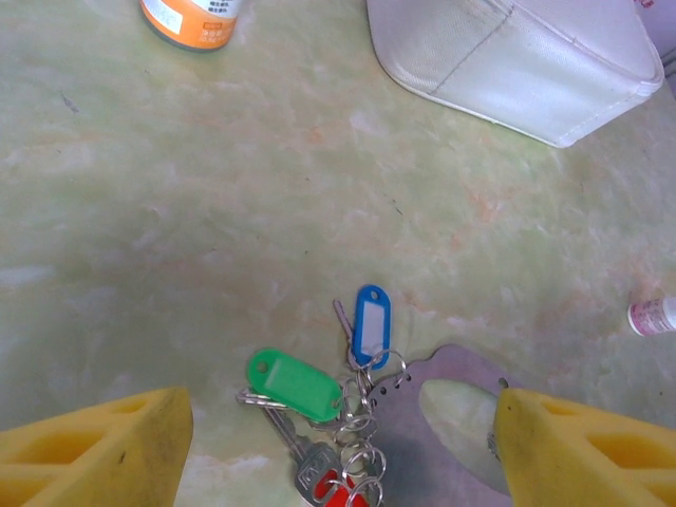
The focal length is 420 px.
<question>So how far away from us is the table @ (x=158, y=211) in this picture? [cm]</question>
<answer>20.0 centimeters.</answer>
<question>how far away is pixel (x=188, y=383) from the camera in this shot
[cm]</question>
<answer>18.1 centimeters.</answer>
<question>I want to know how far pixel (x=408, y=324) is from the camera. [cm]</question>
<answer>24.9 centimeters.</answer>
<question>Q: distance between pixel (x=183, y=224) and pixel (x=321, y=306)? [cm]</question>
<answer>8.3 centimeters.</answer>
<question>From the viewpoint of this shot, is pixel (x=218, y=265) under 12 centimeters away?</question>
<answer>Nope.</answer>
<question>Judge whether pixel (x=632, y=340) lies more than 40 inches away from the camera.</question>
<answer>Nope.</answer>
